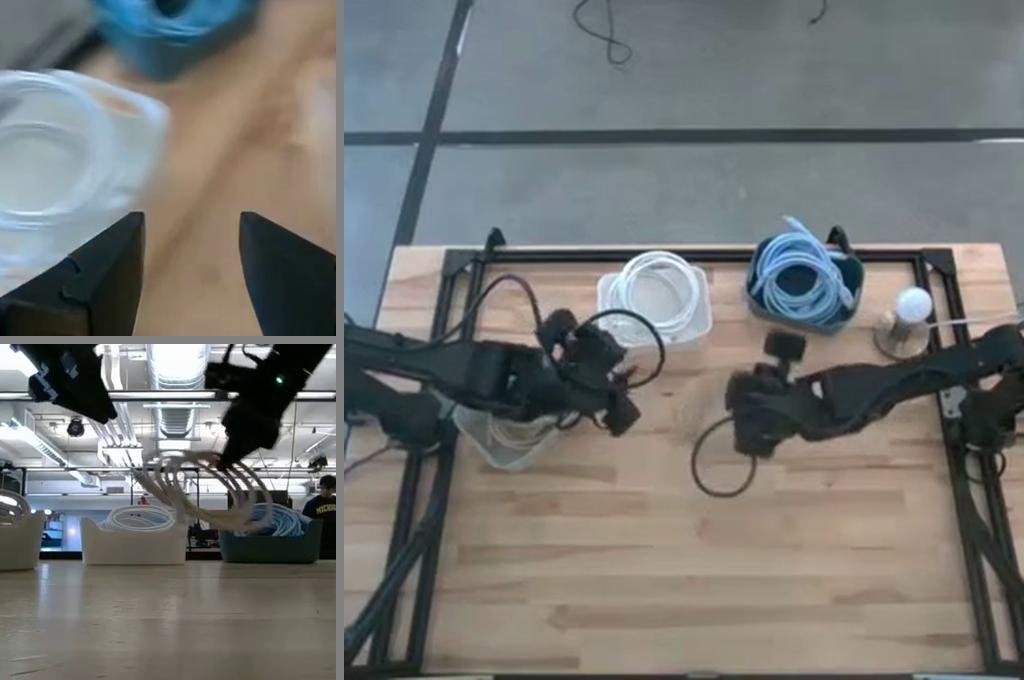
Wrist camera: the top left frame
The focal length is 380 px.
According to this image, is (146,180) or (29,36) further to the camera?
(29,36)

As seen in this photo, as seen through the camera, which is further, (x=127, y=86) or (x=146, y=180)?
(x=127, y=86)

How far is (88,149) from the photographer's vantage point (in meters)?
0.329

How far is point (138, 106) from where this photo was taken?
32.6cm

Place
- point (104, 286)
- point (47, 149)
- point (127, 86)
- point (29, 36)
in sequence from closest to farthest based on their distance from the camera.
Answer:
point (104, 286)
point (47, 149)
point (127, 86)
point (29, 36)

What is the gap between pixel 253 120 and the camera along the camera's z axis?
0.393 metres

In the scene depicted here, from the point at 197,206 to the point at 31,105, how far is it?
0.573 ft

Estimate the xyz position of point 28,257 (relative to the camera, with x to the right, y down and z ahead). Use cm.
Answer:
(-10.3, 6.6, 27.6)

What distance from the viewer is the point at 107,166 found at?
0.309 m

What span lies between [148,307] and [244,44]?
1.041 feet

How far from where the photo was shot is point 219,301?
303 millimetres

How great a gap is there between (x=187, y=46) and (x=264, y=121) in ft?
0.377

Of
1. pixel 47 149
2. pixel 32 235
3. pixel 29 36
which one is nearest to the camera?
pixel 32 235

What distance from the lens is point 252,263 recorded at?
94 mm

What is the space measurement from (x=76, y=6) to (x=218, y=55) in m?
1.809

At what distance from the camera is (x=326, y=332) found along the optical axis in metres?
0.063

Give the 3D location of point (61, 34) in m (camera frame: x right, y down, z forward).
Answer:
(-0.545, -0.681, 1.884)

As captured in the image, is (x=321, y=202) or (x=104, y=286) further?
(x=321, y=202)

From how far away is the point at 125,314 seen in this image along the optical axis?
0.294 ft

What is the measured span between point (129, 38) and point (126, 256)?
33.7cm

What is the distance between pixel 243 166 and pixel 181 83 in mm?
130

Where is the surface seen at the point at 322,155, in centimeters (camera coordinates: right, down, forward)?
(14.5, -1.2, 36.2)

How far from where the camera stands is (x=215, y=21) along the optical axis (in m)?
0.420
